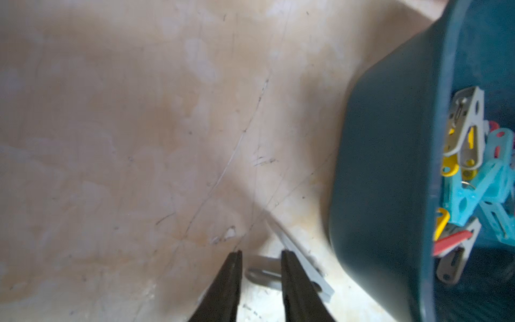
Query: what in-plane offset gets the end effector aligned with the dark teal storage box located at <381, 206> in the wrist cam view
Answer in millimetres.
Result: 51 to the right / 38 up
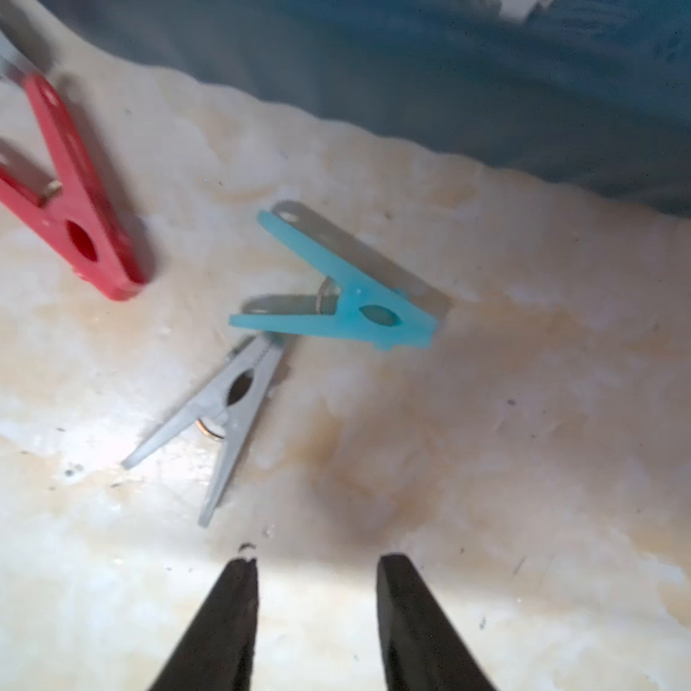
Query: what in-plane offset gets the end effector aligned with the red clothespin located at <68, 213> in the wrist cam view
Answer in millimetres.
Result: 64 to the left / 72 up
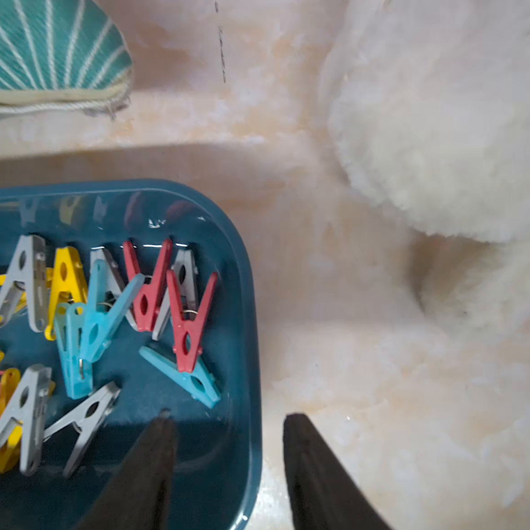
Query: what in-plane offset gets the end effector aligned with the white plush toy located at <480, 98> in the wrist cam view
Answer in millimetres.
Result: 90 to the right / 90 up
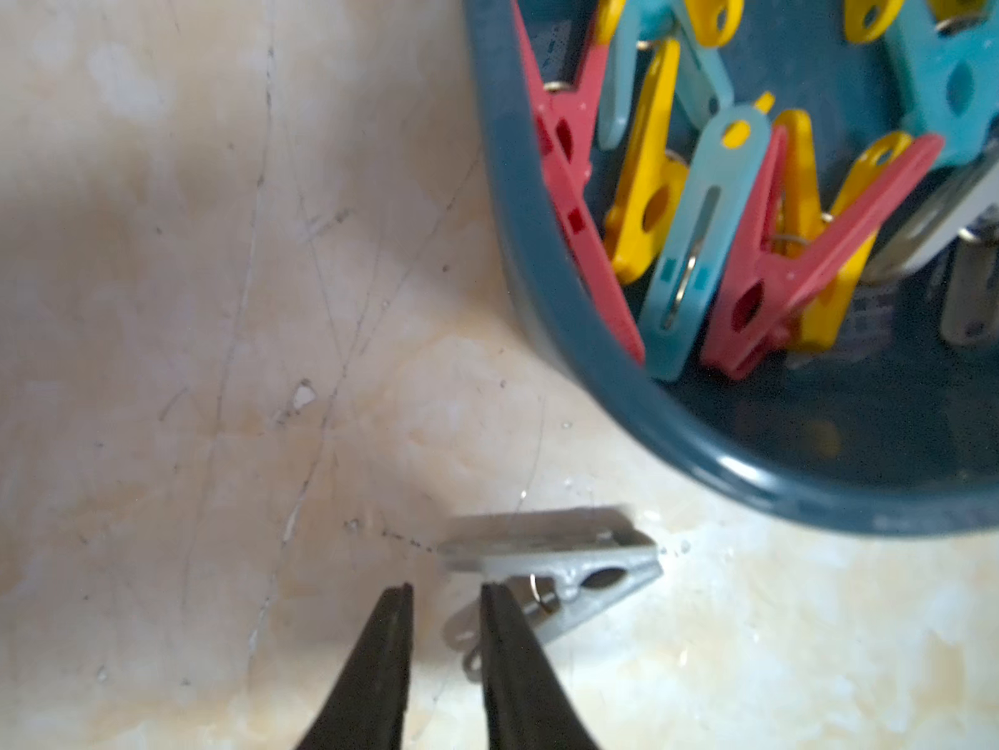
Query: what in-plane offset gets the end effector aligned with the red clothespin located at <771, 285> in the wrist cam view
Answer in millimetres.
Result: 76 to the right / 61 up
